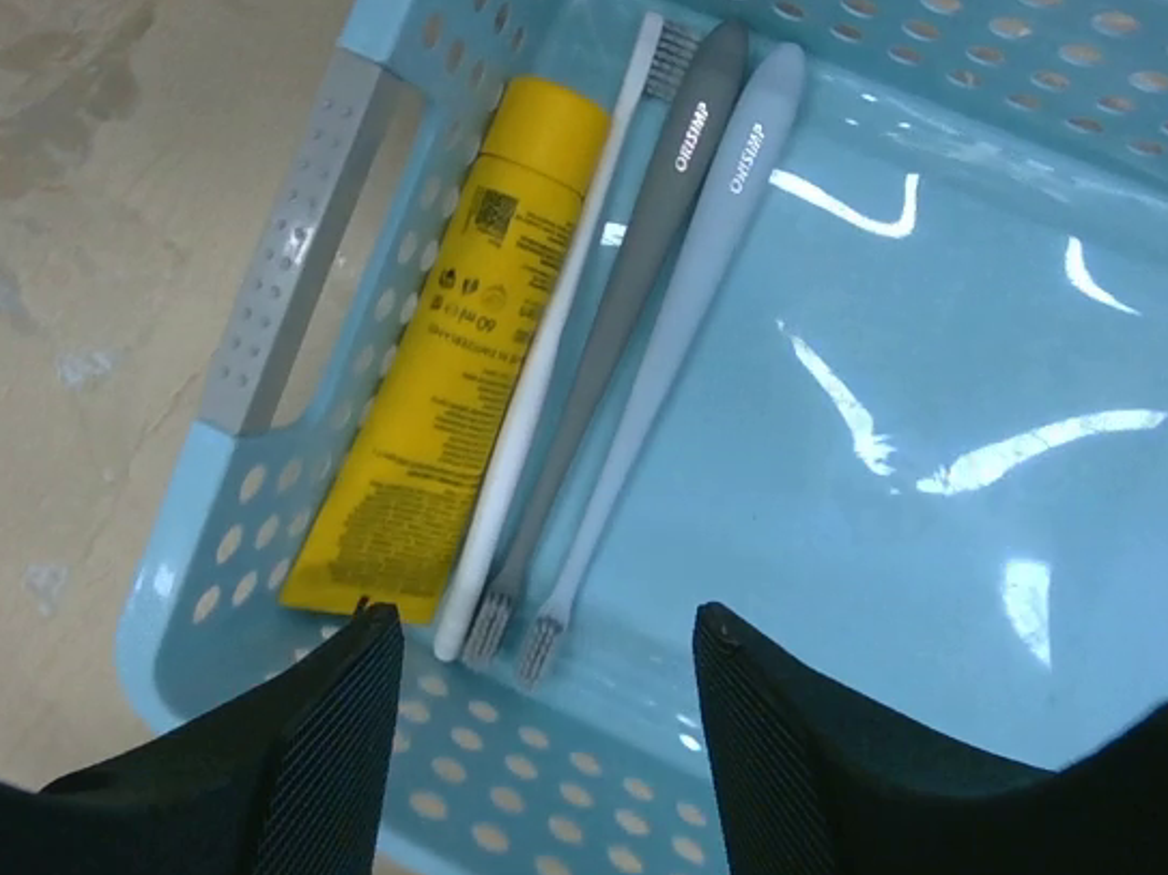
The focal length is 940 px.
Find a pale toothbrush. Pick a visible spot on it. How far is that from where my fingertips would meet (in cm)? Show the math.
Where the fingertips would meet: at (548, 616), depth ~ 14.6 cm
Pale toothbrush: at (764, 117), depth ~ 23.7 cm
Forward = object depth - fingertip depth = 23.7 - 14.6 = 9.1 cm
Right of the fingertips ~ 5.4 cm
Down from the fingertips ~ -10.4 cm
Straight-line distance = sqrt(forward**2 + right**2 + down**2) = sqrt(9.1**2 + 5.4**2 + (-10.4)**2) = 14.8 cm
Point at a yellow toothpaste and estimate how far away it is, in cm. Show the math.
Pixel: (377, 555)
Edges: (402, 336), (512, 385)
Apparent span = sqrt((512 - 402)**2 + (385 - 336)**2) = 120 px
Real span ~ 3.1 cm
Distance = focal length * real span / apparent span = 940 * 3.1 / 120 = 24.3 cm
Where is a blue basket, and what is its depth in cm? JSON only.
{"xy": [1050, 465], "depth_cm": 24.1}
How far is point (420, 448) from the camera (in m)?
0.24
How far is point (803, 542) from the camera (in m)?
0.25
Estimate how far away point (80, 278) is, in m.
0.28
